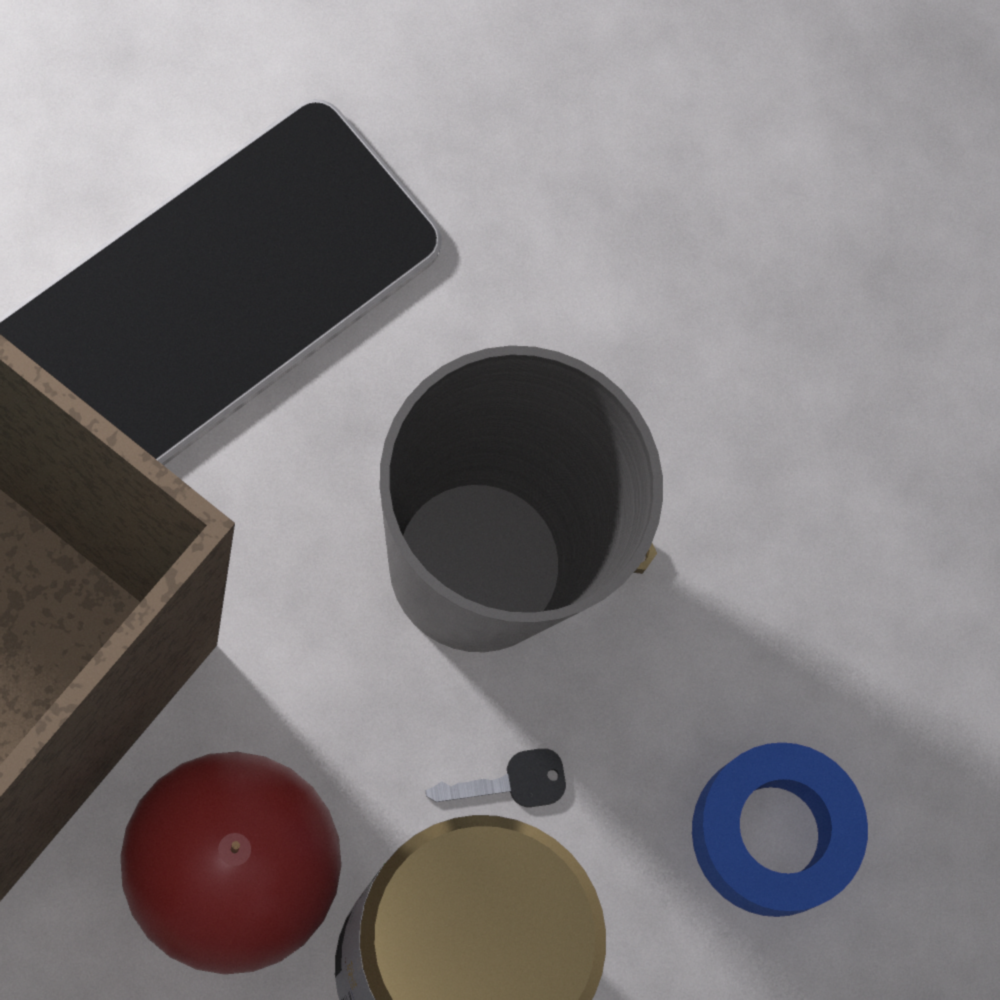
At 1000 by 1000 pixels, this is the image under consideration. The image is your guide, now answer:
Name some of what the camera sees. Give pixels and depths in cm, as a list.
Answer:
- cup (514, 495): 92.1 cm

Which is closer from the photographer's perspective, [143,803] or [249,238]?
[143,803]

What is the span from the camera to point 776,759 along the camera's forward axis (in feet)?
2.932

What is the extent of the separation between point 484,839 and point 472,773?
0.383ft

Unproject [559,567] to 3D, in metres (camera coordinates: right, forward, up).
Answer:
(0.021, 0.915, -0.024)

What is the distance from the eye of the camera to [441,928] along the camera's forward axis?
773mm

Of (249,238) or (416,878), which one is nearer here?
(416,878)

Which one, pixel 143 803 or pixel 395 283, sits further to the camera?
pixel 395 283

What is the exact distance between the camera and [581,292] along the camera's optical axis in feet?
3.111

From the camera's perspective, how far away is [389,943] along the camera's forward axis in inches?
30.31

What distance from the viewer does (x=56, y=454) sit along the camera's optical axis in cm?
79.1

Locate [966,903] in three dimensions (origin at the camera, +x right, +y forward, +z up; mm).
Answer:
(162, 909, -140)

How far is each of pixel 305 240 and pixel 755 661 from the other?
0.716 ft

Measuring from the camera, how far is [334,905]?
88.0cm

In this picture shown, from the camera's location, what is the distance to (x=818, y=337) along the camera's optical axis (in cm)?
95.6

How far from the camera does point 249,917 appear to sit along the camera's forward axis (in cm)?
81.6

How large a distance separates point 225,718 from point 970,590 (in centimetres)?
27.0

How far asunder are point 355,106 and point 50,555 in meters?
0.201
